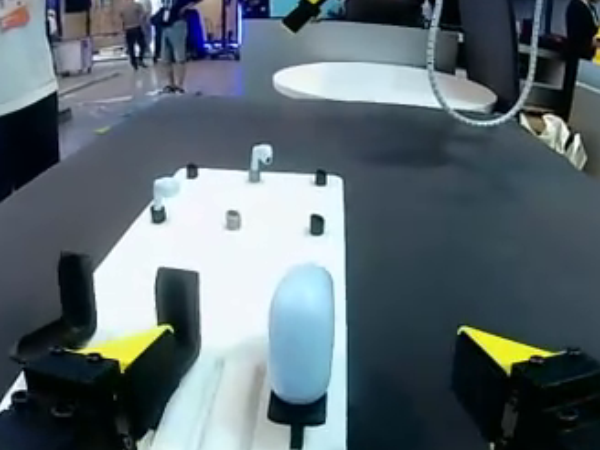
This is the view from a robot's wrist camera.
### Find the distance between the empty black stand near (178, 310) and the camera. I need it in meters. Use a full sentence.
The estimated depth of the empty black stand near (178, 310) from the camera is 0.162 m.

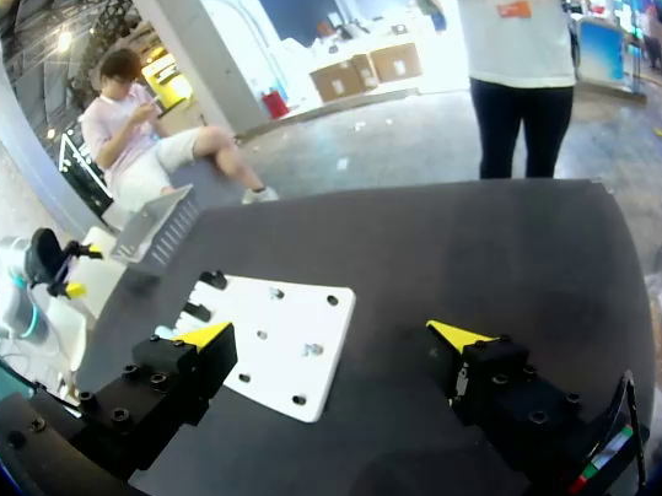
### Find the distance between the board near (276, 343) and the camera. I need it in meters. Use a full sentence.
The estimated depth of the board near (276, 343) from the camera is 0.292 m.

